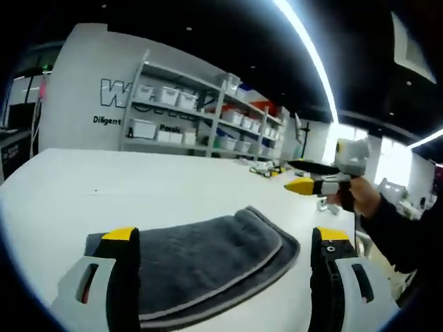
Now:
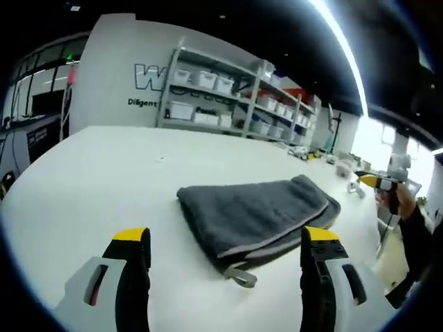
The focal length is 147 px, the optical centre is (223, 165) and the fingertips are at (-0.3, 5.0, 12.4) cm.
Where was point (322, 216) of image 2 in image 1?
[269, 266]
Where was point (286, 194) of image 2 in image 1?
[218, 241]
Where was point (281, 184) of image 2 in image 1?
[216, 225]
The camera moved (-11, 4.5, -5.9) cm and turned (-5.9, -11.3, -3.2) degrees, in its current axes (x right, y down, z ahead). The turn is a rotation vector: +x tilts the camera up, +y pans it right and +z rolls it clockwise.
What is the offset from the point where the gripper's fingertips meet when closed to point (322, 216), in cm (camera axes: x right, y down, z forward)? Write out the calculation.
Match in image 1: (269, 266)
Lens distortion: too large to triangulate
Estimated depth ≈ 25.8 cm
Right of the camera ≈ 21.9 cm
Down from the camera ≈ 11.4 cm
Offset = (right, down, depth) − fingertips = (21.9, 11.4, 25.8) − (-0.3, 5.0, 12.4) = (22.2, 6.4, 13.4) cm
Between the fingers? no
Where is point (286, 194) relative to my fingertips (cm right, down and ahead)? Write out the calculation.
Match in image 1: (218, 241)
Lens distortion: too large to triangulate
Estimated depth ≈ 30.5 cm
Right of the camera ≈ 14.3 cm
Down from the camera ≈ 6.5 cm
Offset = (right, down, depth) − fingertips = (14.3, 6.5, 30.5) − (-0.3, 5.0, 12.4) = (14.6, 1.5, 18.1) cm
Between the fingers? no
